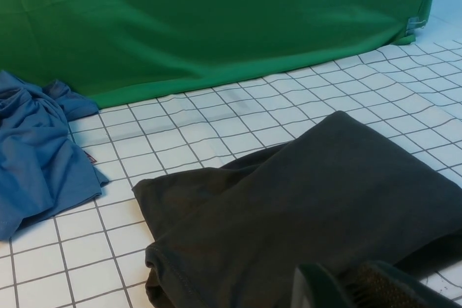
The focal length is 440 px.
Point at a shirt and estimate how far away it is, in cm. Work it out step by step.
Pixel: (296, 197)
Edge pixels: (145, 288), (451, 181)
Apparent size = sqrt((451 - 145)**2 + (288 - 181)**2) = 324 px
Real size ~ 32.3 cm
Depth = focal length * real size / apparent size = 440 * 32.3 / 324 = 43.9 cm
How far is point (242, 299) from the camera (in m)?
0.370
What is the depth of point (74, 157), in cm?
54.6
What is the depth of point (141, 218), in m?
0.488
